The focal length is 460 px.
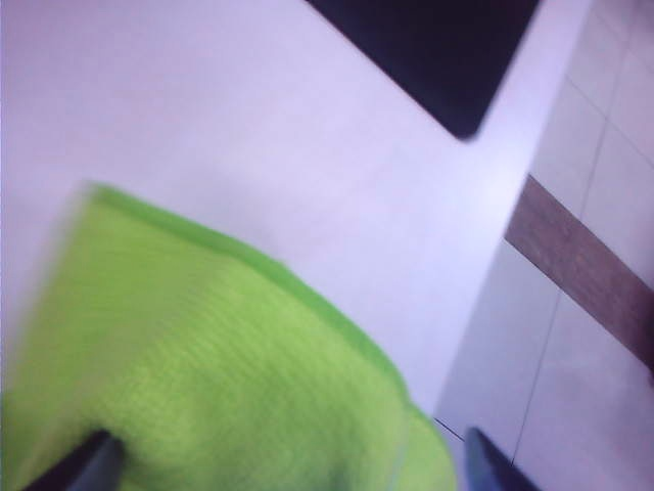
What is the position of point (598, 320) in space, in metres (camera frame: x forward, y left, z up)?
(1.673, -0.942, -0.265)

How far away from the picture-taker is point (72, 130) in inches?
7.76

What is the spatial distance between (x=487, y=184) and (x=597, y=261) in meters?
1.710

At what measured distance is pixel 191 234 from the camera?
204 mm

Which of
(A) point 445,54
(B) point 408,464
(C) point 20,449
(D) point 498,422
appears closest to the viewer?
(C) point 20,449

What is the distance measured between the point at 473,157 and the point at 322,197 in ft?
0.406

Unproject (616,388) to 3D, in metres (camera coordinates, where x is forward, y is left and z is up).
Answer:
(1.619, -0.976, -0.491)

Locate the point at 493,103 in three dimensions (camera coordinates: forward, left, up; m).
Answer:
(0.333, -0.112, 0.102)

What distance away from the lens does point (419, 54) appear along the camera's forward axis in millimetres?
307

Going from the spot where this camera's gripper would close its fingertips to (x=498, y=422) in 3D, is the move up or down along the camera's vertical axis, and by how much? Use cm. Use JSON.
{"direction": "down", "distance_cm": 46.5}

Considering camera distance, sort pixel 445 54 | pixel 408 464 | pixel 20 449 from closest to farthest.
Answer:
pixel 20 449, pixel 408 464, pixel 445 54

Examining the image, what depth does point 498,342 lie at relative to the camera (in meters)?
1.419

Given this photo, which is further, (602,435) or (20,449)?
(602,435)

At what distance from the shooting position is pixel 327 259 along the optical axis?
9.34 inches

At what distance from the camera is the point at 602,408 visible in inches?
61.27

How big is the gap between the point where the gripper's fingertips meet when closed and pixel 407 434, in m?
0.147

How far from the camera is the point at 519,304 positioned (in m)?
1.508

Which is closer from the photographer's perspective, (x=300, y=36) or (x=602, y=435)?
(x=300, y=36)

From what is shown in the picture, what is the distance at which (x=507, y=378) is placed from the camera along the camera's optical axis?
54.92 inches

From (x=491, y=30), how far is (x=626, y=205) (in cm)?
196.5

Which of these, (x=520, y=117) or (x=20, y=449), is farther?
(x=520, y=117)

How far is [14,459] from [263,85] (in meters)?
0.196

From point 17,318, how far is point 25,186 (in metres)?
0.052

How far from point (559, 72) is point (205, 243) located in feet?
1.107

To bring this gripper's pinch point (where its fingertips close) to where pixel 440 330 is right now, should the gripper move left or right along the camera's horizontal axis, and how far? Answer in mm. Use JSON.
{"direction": "right", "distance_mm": 68}

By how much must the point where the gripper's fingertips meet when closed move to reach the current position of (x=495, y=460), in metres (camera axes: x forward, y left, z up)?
(-0.011, -0.038, -0.001)

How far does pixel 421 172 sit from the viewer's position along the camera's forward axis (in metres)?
0.285
